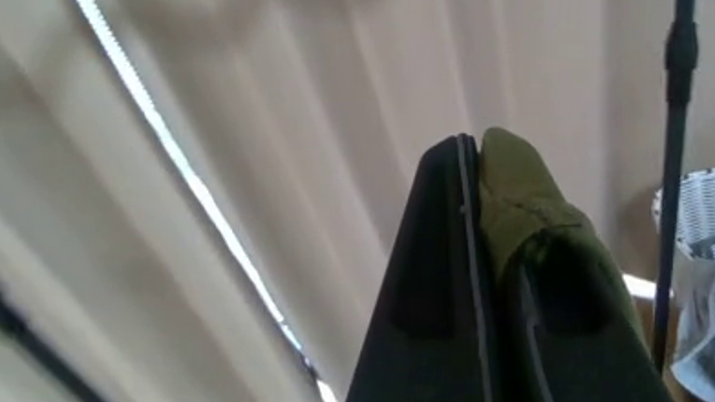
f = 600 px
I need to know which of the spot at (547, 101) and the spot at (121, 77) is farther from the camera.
the spot at (547, 101)
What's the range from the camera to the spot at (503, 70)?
about 78 centimeters
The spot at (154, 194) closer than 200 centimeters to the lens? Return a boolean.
true
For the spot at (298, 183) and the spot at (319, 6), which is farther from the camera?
the spot at (298, 183)
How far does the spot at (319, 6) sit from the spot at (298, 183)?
about 26 centimeters
